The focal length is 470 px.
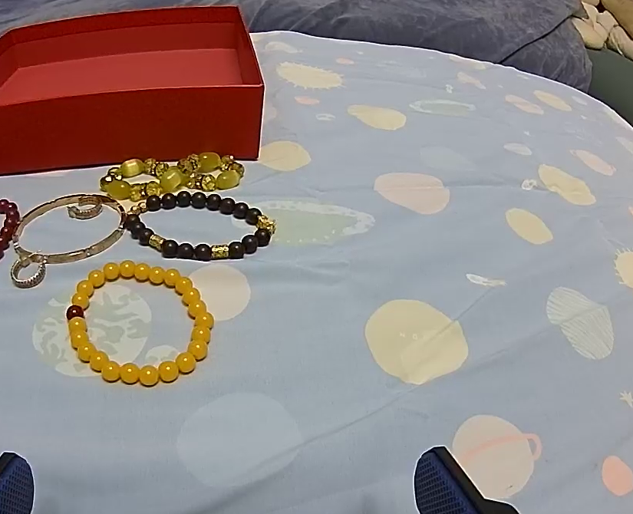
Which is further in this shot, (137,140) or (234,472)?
(137,140)

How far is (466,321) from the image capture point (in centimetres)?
21.1

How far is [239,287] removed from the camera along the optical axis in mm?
206

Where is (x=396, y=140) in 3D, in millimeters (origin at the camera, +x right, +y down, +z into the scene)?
(60, -85, 338)

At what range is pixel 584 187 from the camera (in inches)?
13.54

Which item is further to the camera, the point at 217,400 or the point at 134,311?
the point at 134,311

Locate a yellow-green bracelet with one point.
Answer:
[173, 175]

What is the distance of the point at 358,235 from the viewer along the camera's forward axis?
0.246 meters

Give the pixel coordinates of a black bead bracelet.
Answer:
(200, 228)

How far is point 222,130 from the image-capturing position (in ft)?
0.892

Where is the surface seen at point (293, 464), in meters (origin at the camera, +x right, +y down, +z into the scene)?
(-0.006, 0.069, 0.148)

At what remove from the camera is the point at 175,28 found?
431mm

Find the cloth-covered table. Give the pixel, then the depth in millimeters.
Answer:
[453,271], 236 millimeters

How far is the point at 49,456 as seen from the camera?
0.133 meters

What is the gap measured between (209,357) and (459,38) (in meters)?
1.037

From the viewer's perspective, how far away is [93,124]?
250 millimetres

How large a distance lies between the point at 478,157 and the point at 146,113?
0.769ft

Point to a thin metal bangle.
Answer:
(67, 230)

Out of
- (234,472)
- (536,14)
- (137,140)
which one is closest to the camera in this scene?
(234,472)

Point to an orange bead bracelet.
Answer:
[140,322]

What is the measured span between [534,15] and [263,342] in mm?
1286

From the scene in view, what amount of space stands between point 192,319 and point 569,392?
0.171m
